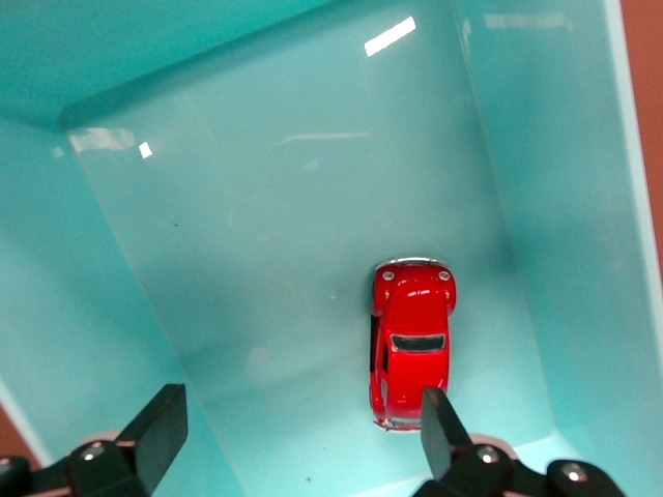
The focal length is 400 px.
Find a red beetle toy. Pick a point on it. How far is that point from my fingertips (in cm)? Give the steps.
Where the fingertips would meet: at (307, 396), depth: about 16.4 cm
Red beetle toy: at (412, 287), depth: about 22.2 cm
Forward = object depth - fingertip depth = 22.2 - 16.4 = 5.8 cm
Right of the fingertips: about 5.4 cm
Down from the fingertips: about -3.9 cm
Total distance = sqrt(forward^2 + right^2 + down^2) = sqrt(5.8^2 + 5.4^2 + (-3.9)^2) = 8.8 cm
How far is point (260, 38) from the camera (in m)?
0.209
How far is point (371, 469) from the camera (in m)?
0.277
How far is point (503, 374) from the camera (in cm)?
26.0
